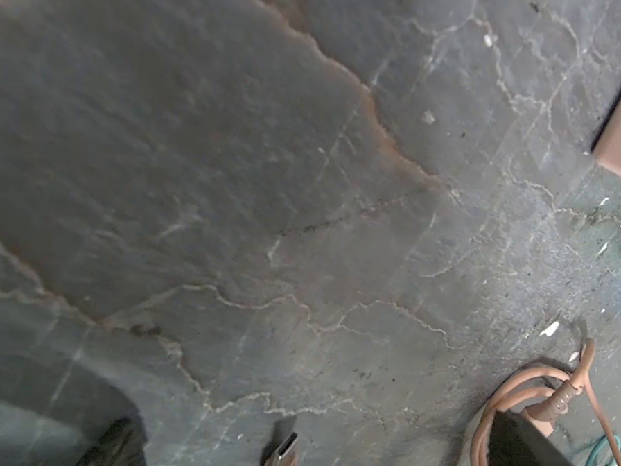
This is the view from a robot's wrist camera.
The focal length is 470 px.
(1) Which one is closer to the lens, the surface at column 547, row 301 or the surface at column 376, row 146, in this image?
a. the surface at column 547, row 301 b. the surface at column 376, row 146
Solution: b
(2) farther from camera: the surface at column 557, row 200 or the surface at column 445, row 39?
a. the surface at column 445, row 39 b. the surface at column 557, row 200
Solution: b
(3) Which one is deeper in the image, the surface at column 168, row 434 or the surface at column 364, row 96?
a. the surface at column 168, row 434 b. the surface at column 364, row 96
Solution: a
